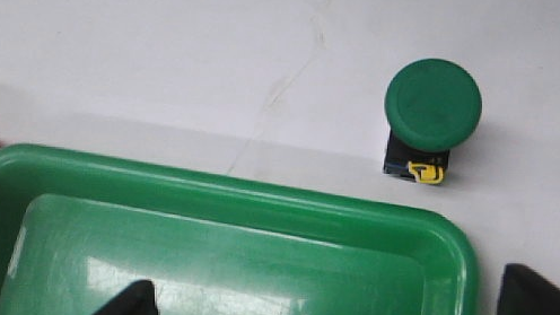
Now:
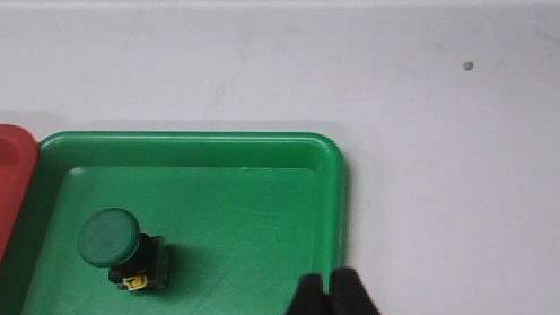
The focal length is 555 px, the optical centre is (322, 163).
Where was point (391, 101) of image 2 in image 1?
[552, 149]
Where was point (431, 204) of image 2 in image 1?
out of view
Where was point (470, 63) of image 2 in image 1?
out of view
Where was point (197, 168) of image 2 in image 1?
[231, 224]
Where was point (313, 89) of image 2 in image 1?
hidden
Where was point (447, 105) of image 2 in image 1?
out of view
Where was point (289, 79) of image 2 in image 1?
hidden
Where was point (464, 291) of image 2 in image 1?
out of view
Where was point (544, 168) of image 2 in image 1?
out of view
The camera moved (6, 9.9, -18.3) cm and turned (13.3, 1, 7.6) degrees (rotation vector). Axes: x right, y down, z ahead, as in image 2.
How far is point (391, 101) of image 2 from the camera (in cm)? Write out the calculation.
In image 1: (552, 149)
Lens distortion: small
Without the rotation = (552, 149) rotated by (-13.3, -1, -7.6) degrees = (549, 248)
Parallax in x = 549 - 391 = 158 px
Pixels from centre = 549 - 322 = 227 px
Depth = (focal length × move right - pixels from centre × move ahead) / parallax = (555 × 6 - 227 × (-18.3)) / 158 = (3330 - (-4154.1)) / 158 = 7484.1 / 158 = 47.4 cm
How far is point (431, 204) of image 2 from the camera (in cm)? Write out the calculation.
In image 1: out of view, so can't triangulate
Depth ≈ 42.7 cm
